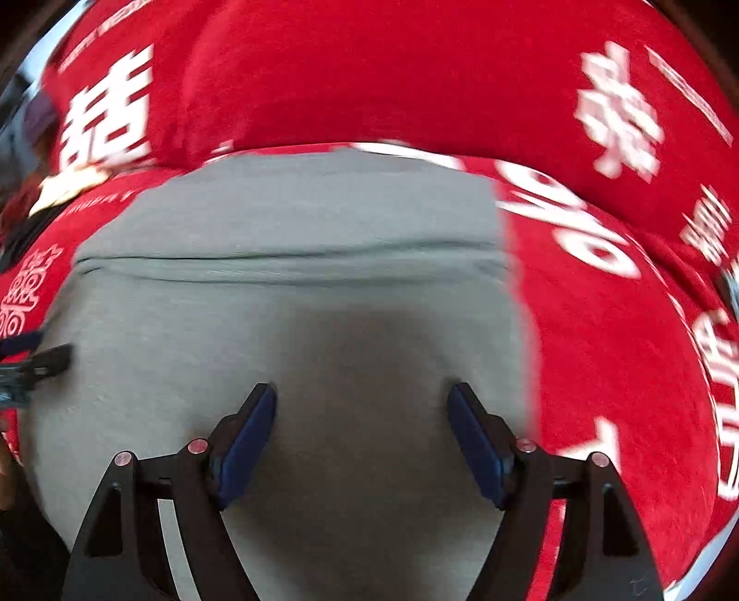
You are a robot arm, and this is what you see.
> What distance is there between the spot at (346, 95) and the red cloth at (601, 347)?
About 34.8 centimeters.
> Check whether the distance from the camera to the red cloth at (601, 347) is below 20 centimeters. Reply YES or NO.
YES.
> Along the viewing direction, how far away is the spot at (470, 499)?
About 8.9 centimeters.
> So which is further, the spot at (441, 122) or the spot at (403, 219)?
The spot at (441, 122).
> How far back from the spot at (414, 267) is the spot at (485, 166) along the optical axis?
About 12.1 centimeters.
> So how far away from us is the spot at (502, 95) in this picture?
About 21.8 centimeters.
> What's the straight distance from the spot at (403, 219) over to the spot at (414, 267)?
About 4.3 centimeters.
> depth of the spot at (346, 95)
About 26.0 centimeters.
